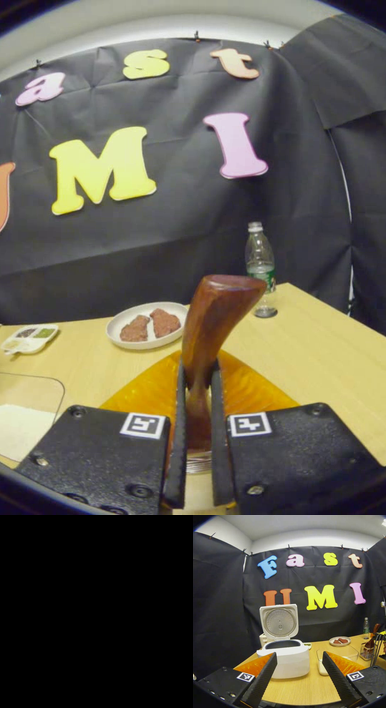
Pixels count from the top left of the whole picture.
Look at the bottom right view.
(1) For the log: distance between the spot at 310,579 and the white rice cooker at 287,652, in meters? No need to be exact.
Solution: About 0.89m
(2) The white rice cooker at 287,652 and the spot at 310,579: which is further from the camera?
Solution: The spot at 310,579
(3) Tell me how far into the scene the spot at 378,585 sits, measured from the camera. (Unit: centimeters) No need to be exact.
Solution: About 72cm
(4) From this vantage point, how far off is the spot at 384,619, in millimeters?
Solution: About 671mm
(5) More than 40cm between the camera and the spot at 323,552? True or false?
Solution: True
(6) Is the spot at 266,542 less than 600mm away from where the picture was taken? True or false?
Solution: False
